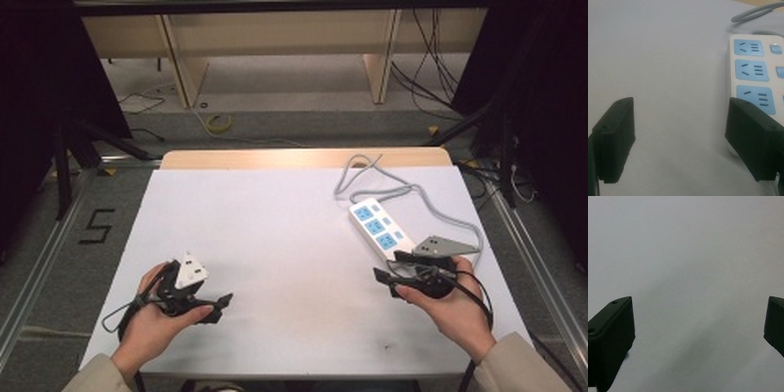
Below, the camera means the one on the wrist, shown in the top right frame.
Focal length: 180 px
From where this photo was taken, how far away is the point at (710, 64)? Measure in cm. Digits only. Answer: 25.8
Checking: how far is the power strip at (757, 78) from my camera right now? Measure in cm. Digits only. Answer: 20.0
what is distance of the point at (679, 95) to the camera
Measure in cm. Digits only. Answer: 22.2
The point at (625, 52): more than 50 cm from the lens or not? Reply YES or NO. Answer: NO.
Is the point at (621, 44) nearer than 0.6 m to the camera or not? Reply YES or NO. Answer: YES.
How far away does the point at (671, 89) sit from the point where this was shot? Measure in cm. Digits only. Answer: 22.8
